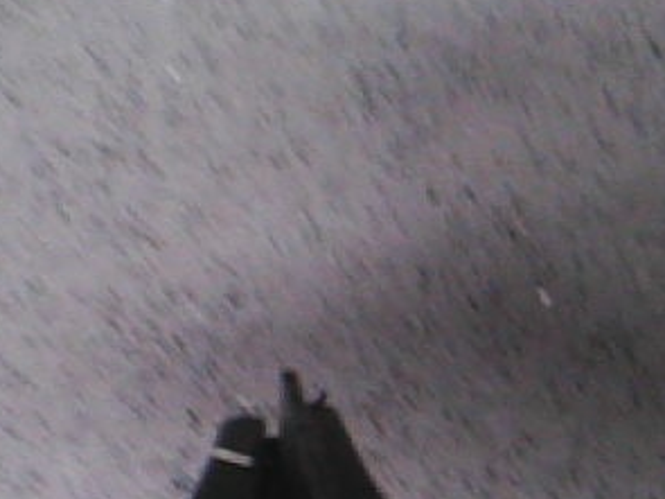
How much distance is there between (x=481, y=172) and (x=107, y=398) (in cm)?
10.8

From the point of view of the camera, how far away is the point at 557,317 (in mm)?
274

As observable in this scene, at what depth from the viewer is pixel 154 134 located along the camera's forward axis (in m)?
0.28

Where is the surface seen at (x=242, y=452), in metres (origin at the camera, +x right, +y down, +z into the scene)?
(-0.008, 0.019, 0.103)

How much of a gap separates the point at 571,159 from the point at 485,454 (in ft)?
0.25

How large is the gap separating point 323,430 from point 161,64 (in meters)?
0.19

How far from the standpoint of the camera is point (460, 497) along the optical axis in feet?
0.88

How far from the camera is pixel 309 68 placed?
0.926ft

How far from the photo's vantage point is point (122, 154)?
0.28 metres

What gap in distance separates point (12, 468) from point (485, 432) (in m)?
0.11

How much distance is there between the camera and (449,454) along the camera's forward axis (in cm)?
27.0

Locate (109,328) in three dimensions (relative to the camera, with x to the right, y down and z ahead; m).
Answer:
(-0.055, 0.020, 0.273)

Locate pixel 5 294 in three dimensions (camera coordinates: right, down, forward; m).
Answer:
(-0.081, 0.011, 0.274)

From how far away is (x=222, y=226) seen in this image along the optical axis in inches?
10.88

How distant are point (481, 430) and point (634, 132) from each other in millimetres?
83

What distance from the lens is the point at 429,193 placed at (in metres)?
0.28

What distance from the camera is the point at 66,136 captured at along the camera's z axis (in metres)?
0.28

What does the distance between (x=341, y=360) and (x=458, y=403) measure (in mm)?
30
